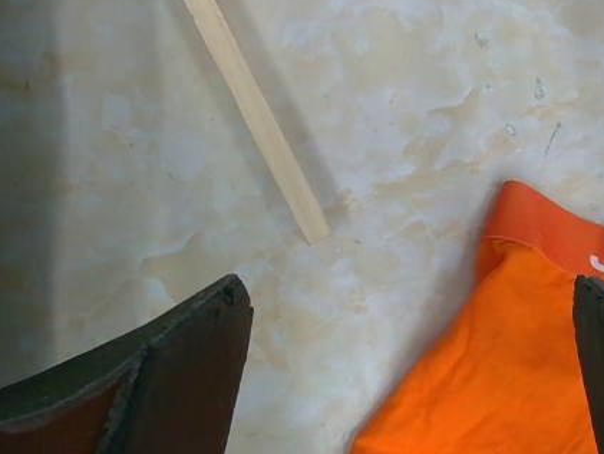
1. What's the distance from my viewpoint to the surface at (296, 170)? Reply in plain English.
Around 27.3 cm.
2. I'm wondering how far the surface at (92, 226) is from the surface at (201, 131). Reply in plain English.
Straight line: 6.4 cm.
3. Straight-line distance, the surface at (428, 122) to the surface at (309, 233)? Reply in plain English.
8.1 cm or so.
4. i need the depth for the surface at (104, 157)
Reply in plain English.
The depth is 29.9 cm.
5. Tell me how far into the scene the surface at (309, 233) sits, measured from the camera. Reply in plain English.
Roughly 27.3 cm.
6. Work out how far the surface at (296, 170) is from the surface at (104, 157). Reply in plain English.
It comes to 9.0 cm.
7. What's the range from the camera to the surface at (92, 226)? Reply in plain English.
I'd say 29.8 cm.
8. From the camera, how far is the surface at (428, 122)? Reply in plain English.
29.5 cm from the camera.
